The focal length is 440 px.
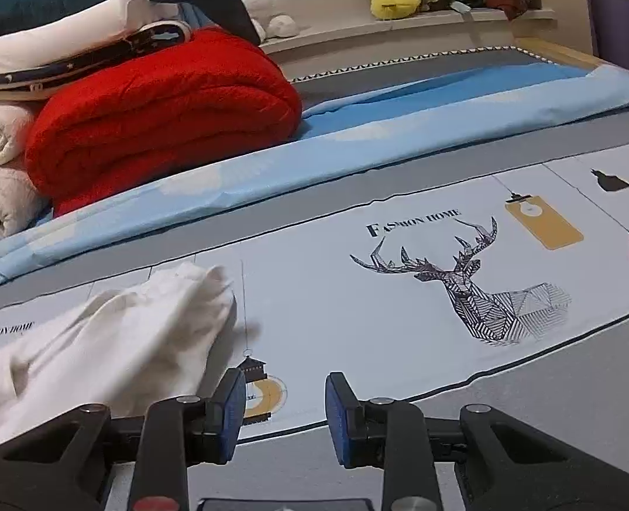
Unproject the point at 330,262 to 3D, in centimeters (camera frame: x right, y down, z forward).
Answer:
(1.9, 0.8, 53.6)

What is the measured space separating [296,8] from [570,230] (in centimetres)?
121.2

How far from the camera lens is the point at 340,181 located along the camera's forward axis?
0.705m

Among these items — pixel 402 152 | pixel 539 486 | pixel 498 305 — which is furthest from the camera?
pixel 402 152

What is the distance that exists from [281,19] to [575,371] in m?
1.292

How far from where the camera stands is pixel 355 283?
49.4 centimetres

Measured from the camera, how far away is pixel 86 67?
31.60 inches

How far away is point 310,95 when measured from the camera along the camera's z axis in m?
1.138

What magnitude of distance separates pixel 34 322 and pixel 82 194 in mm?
386

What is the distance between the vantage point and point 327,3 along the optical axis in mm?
1769

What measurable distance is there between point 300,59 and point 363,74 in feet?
0.682

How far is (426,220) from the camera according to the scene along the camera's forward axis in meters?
0.563

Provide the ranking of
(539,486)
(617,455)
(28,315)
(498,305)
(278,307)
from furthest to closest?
(28,315)
(278,307)
(498,305)
(617,455)
(539,486)

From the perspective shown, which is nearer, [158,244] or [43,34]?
[158,244]

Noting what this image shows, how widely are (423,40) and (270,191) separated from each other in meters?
0.936

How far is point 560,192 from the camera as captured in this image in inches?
21.88

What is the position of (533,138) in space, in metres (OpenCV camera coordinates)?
(0.398, -0.215, 0.708)

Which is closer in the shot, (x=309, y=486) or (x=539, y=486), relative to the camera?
(x=539, y=486)

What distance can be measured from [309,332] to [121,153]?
0.615m

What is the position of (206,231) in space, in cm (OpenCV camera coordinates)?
(-16.6, -3.8, 66.6)

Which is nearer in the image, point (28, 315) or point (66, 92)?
point (28, 315)

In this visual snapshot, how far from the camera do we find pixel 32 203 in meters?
0.841

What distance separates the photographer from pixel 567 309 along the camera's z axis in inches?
15.23
